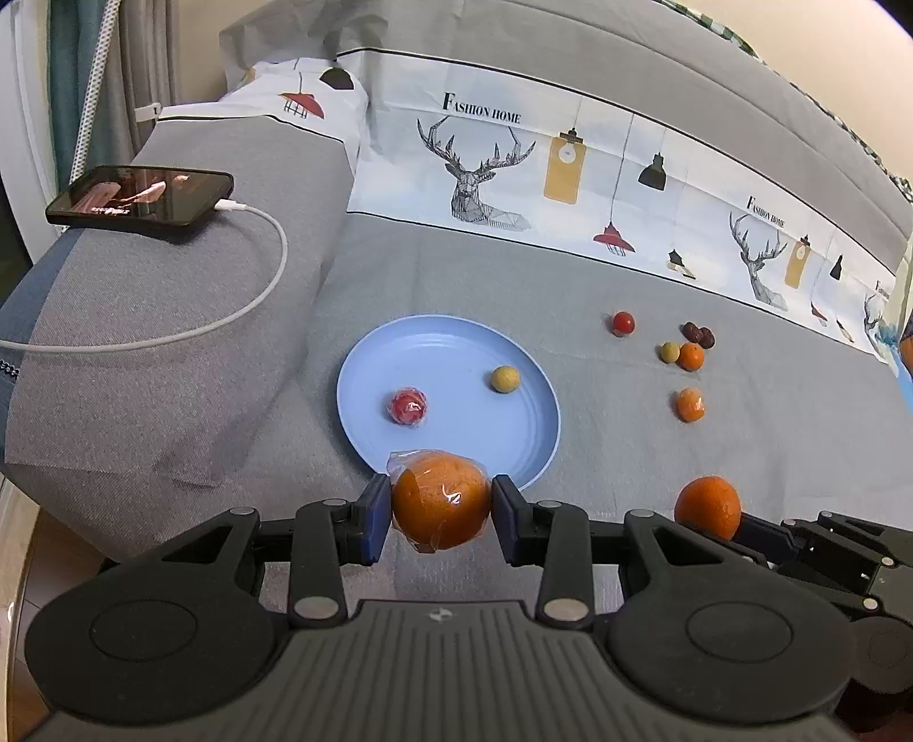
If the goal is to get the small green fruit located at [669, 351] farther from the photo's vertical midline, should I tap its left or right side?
left
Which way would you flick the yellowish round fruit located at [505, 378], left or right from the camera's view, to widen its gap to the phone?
right
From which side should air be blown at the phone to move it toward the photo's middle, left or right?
left
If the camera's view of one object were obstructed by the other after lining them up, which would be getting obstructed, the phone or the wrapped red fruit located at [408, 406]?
the wrapped red fruit
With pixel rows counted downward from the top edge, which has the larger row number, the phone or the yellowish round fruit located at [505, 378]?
the yellowish round fruit
